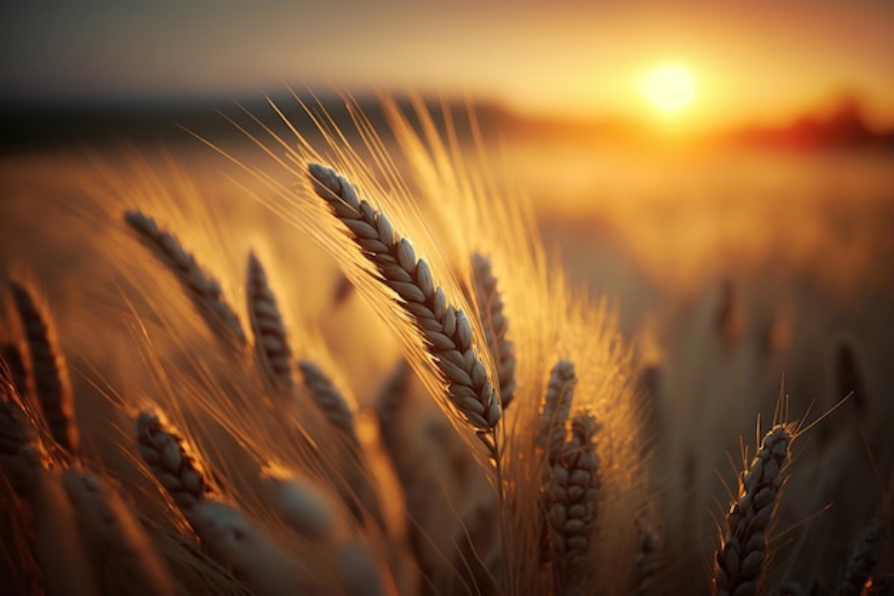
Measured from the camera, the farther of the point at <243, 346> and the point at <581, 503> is the point at <243, 346>.
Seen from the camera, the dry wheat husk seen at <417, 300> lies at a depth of 6.9 inches.
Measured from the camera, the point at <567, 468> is 7.5 inches away.
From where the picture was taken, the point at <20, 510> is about 7.4 inches away.
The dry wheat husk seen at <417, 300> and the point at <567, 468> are 2.7 inches apart.
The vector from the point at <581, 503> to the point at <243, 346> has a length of 5.5 inches.
